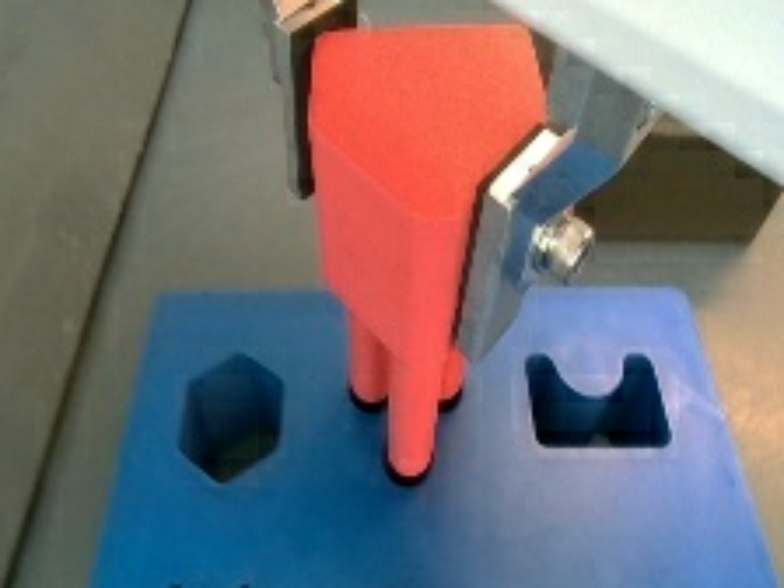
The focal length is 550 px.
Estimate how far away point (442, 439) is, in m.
0.20
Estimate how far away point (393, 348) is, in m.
0.15
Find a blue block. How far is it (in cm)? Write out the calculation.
Position in the image: (582, 526)
Opposite edges: (103, 542), (761, 542)
Size in pixels = 761 - 103 = 658 px
Physical size: about 22.6 cm
Depth = focal length * physical size / size in pixels = 550 * 22.6 / 658 = 18.9 cm
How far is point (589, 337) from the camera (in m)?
0.22
